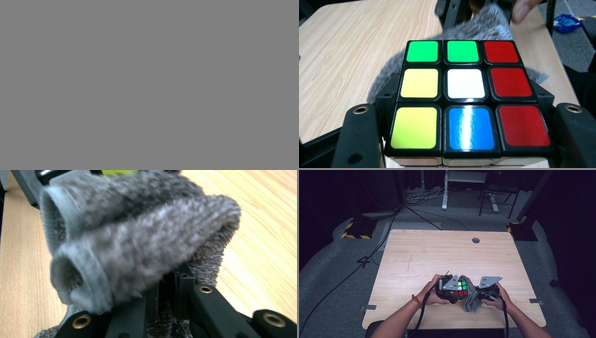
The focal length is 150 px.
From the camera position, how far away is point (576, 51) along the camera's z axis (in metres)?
1.102

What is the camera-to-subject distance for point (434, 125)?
64 mm

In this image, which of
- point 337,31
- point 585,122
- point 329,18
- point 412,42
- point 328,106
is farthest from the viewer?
point 329,18

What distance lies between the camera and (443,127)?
0.211ft

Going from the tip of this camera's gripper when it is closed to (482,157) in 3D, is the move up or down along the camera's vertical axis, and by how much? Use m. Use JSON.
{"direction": "down", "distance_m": 0.026}

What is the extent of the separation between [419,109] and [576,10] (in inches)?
74.69

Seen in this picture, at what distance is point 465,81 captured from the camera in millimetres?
76

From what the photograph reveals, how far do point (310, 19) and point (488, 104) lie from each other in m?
0.587

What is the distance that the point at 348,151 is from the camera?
0.050 metres

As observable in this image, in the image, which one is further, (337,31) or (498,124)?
(337,31)

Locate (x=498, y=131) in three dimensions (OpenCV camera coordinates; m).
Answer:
(0.021, 0.020, 0.062)

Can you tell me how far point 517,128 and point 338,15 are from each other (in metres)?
0.536

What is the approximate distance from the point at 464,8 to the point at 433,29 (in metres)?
0.173

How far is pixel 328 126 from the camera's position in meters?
0.216

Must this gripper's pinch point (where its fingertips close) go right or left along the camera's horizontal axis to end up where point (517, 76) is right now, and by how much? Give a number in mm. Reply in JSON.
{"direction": "right", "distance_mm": 26}

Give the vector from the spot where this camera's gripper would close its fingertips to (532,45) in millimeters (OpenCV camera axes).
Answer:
(126, -63, 130)

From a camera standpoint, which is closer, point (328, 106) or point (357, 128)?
point (357, 128)

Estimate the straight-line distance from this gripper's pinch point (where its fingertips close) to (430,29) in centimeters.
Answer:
23.4

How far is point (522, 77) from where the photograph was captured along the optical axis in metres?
0.077

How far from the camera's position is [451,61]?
8.4 centimetres

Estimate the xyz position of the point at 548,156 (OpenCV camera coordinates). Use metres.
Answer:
(0.039, 0.028, 0.058)

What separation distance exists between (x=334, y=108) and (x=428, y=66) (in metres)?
0.229

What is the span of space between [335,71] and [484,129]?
0.321 m

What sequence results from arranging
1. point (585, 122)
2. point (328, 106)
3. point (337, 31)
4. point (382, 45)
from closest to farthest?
point (585, 122)
point (328, 106)
point (382, 45)
point (337, 31)

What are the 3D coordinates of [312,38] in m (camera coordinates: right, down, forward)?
(-0.334, -0.114, 0.373)

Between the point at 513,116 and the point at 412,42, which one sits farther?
the point at 412,42

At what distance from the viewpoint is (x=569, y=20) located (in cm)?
122.7
